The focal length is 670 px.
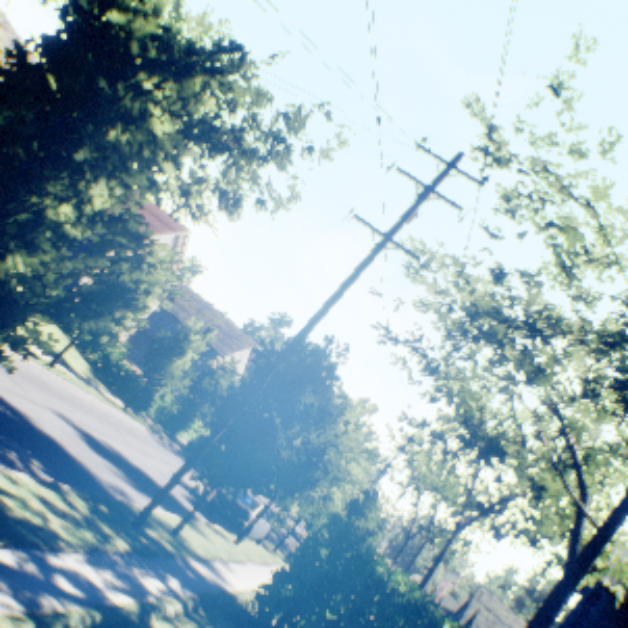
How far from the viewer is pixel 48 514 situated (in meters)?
10.9

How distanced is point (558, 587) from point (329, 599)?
5.79 meters

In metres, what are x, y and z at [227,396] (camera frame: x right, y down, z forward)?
(-2.39, 2.28, 18.02)

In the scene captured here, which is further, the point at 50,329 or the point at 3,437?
the point at 50,329

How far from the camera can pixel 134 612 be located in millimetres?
9955

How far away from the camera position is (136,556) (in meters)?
12.7

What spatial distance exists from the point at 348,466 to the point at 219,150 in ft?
58.3

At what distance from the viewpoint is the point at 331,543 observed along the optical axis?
52.3 ft

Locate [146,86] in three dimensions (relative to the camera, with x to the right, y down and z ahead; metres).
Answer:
(-1.69, -2.26, 6.74)

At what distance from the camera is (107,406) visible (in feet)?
102

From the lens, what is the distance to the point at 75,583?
30.1 ft

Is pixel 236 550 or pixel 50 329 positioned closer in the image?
pixel 236 550

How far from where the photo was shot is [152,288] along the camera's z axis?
91.9ft

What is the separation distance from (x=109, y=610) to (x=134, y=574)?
2.39m

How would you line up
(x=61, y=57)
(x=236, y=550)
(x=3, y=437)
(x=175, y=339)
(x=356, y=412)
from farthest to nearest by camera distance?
(x=175, y=339)
(x=356, y=412)
(x=236, y=550)
(x=3, y=437)
(x=61, y=57)

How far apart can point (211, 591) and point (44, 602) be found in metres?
7.49

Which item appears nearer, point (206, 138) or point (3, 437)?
point (3, 437)

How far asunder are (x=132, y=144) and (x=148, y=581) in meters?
8.19

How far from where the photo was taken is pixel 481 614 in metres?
53.8

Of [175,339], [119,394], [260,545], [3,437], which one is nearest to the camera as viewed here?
[3,437]

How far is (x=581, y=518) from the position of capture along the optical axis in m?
17.5

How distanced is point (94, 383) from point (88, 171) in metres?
31.4

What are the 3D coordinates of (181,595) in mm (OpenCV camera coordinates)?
(-2606, 5528, 12716)
